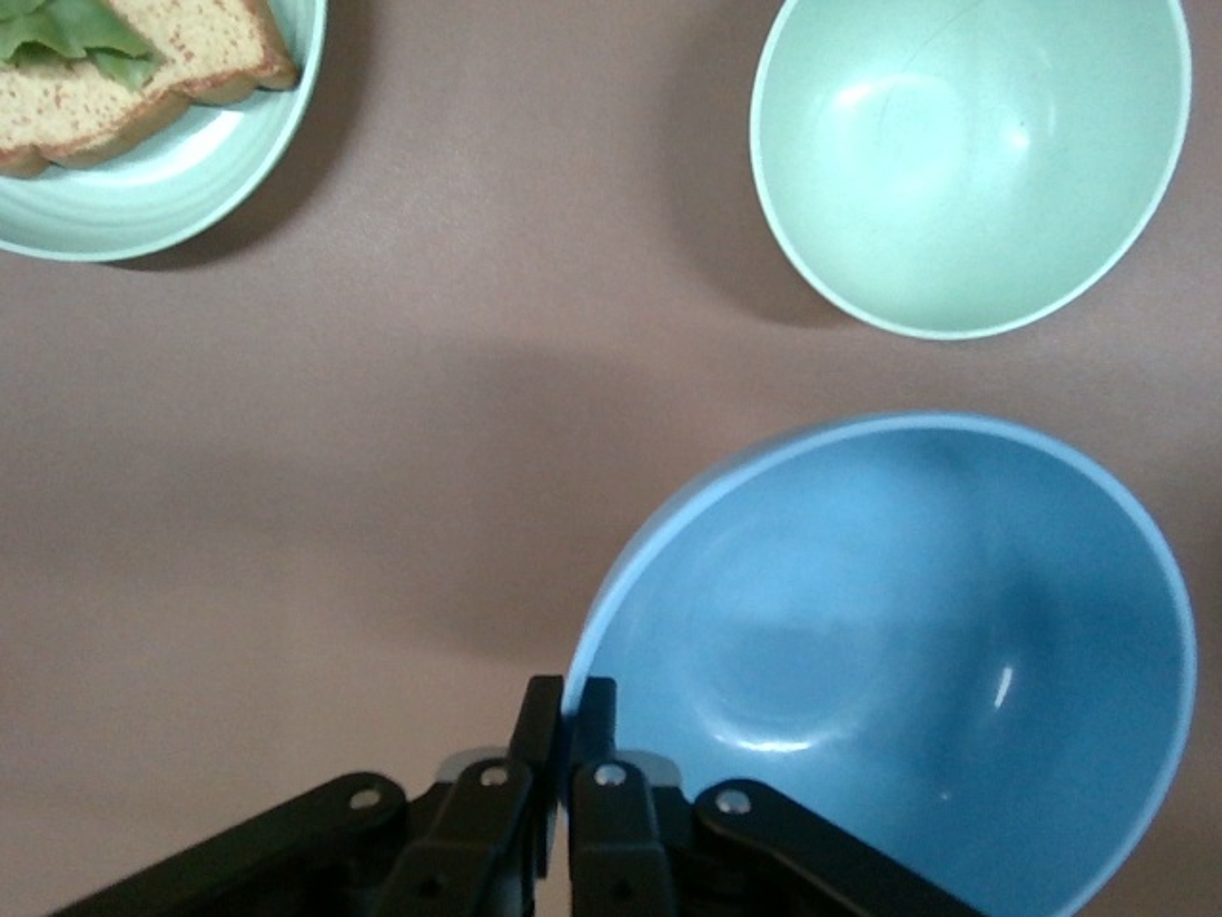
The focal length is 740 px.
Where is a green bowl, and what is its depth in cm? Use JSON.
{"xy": [961, 157], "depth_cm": 27.6}
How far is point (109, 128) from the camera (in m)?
0.266
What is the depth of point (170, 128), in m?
0.282
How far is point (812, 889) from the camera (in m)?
0.092
